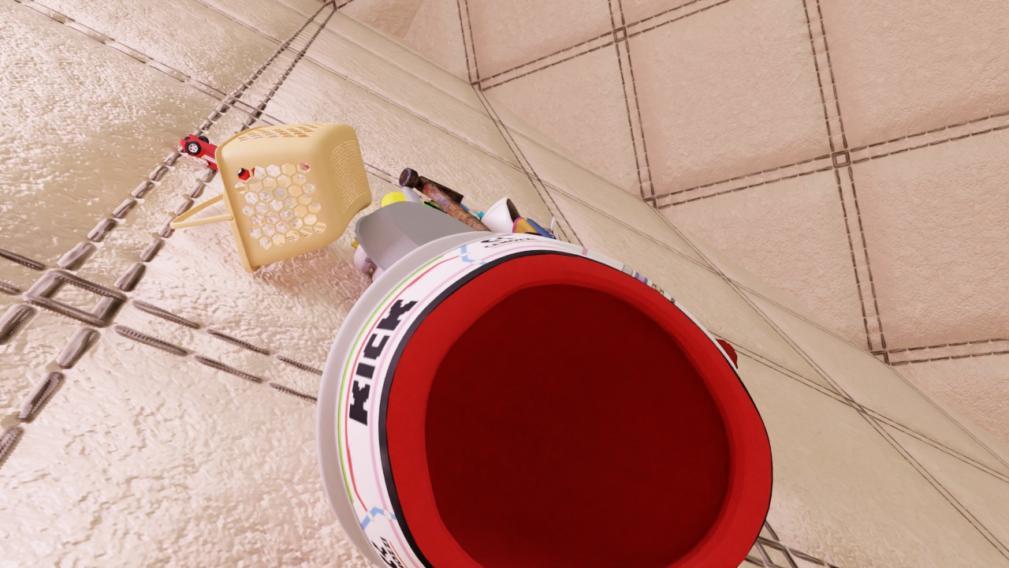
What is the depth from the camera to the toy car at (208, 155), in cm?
88.5
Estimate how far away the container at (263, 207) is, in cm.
75.9
